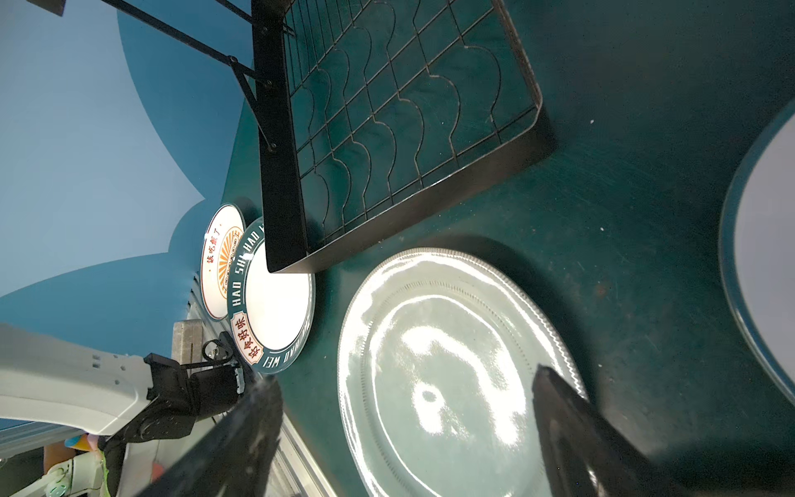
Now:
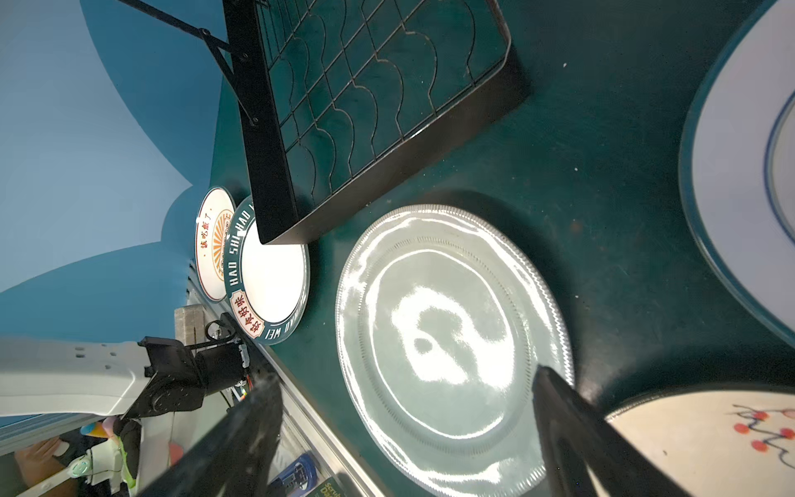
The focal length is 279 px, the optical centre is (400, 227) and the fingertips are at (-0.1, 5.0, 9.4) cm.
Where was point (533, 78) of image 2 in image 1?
[559, 131]
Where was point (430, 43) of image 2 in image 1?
[454, 87]
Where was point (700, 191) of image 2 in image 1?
[742, 269]
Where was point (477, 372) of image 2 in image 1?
[487, 436]
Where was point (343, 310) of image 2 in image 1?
[347, 348]
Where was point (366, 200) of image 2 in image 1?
[378, 237]
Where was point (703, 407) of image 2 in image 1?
out of view
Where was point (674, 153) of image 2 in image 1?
[712, 223]
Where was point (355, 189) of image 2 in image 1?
[368, 229]
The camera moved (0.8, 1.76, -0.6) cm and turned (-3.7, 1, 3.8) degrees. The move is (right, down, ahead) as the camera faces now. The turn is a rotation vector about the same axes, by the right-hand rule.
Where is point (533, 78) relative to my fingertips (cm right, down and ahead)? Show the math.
Same point in image 1: (559, 131)
Lens distortion: small, but non-square pixels can throw off triangulation
Depth by eye ≈ 20.6 cm
Right of the camera ≈ 9.8 cm
Down from the camera ≈ -10.3 cm
From the fingertips = (right, down, depth) - fingertips = (9.8, -10.3, 20.6) - (-0.1, 5.0, 9.4) = (9.9, -15.3, 11.2) cm
Would closing now pinch that exact spot? no
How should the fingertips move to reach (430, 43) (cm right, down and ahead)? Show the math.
Same point in image 1: (454, 87)
Lens distortion: small, but non-square pixels can throw off triangulation
Depth by eye ≈ 25.5 cm
Right of the camera ≈ 2.8 cm
Down from the camera ≈ -15.7 cm
From the fingertips = (right, down, depth) - fingertips = (2.8, -15.7, 25.5) - (-0.1, 5.0, 9.4) = (2.9, -20.7, 16.1) cm
Would closing now pinch that exact spot? no
